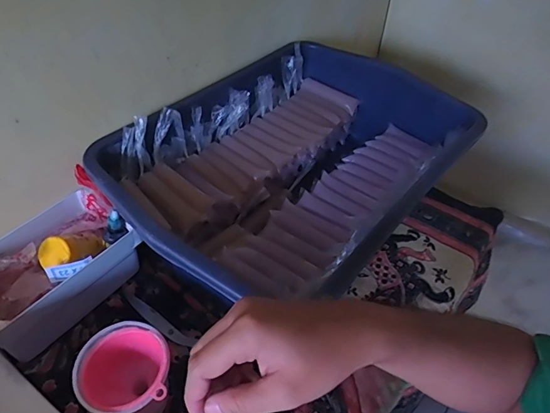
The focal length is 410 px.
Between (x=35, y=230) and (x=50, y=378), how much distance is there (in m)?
0.184

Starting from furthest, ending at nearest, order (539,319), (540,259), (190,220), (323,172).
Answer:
(540,259)
(539,319)
(323,172)
(190,220)

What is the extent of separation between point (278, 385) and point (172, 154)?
41.4 centimetres

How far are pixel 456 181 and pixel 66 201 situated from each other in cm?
96.4

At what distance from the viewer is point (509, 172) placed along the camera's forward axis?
3.298ft

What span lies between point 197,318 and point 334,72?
1.605 ft

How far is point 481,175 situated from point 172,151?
2.647 feet

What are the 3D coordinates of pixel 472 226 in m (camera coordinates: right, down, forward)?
(0.302, 0.031, 0.642)

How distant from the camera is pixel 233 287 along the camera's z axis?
390 millimetres

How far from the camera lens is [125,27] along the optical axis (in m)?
0.520

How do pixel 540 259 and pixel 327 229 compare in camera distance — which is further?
pixel 540 259

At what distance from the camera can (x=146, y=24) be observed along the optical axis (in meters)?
0.534

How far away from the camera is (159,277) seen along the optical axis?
0.553 m

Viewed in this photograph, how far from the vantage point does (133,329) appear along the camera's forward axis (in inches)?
15.92

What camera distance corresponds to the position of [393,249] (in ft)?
2.005

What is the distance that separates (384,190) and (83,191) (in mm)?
417

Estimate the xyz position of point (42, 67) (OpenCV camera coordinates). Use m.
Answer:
(-0.261, -0.156, 0.448)

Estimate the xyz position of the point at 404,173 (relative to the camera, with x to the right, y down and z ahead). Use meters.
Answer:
(0.190, -0.048, 0.612)

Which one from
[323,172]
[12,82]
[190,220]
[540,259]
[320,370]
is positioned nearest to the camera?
[320,370]

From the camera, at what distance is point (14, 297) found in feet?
1.439

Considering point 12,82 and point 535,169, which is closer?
point 12,82

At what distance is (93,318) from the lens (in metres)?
0.506

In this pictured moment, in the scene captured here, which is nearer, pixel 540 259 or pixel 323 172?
pixel 323 172
